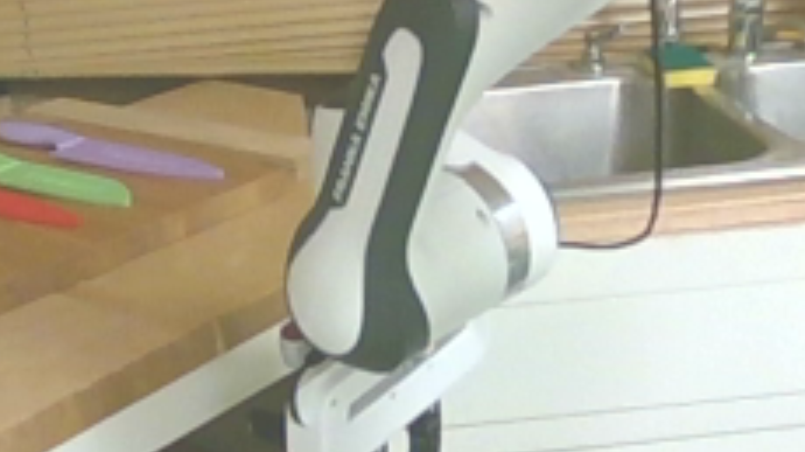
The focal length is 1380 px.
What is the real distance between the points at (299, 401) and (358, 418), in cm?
5.4
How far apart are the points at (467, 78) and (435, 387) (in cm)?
36.2
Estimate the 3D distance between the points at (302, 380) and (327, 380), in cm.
1.7
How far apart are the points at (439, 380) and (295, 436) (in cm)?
13.5
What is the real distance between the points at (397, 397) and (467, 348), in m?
0.084
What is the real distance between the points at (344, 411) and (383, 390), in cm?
4.0
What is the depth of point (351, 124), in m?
0.750
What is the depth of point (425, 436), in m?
1.037
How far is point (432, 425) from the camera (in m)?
1.038
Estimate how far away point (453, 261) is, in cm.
80.1
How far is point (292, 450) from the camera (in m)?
0.940
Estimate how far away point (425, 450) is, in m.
1.044
